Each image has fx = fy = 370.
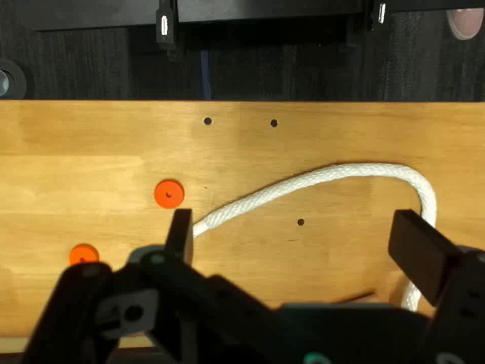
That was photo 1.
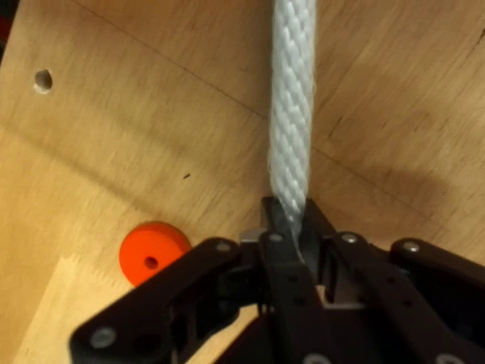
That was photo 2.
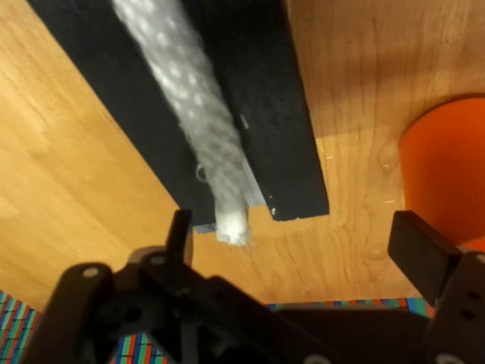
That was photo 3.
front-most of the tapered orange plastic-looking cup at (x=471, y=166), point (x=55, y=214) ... tapered orange plastic-looking cup at (x=471, y=166)
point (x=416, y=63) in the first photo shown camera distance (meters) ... 1.233
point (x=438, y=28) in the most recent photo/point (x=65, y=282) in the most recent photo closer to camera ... point (x=65, y=282) in the most recent photo
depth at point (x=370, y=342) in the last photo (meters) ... 0.085
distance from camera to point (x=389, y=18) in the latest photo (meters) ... 0.163
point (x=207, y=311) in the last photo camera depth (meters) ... 0.085
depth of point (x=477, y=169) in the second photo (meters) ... 0.163
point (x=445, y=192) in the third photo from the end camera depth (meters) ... 0.488
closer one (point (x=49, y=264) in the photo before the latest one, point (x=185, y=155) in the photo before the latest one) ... point (x=185, y=155) in the photo before the latest one
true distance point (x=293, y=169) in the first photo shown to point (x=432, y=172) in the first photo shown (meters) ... 0.175
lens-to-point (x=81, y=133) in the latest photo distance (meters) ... 0.223
